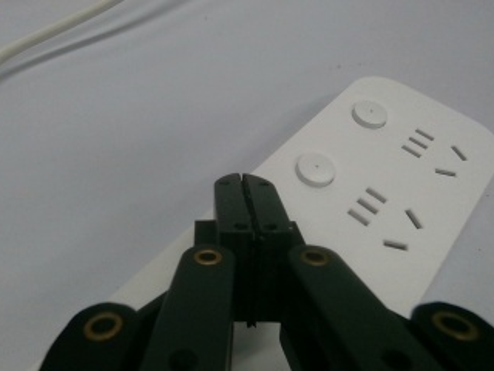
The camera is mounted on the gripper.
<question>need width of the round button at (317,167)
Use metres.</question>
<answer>Approximately 0.015 metres.</answer>
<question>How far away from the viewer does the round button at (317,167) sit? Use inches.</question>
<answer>4.9 inches or so.</answer>
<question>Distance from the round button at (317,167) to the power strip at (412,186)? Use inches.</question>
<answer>My estimate is 1.4 inches.</answer>
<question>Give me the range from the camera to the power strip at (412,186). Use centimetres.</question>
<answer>Estimated at 12.4 centimetres.</answer>
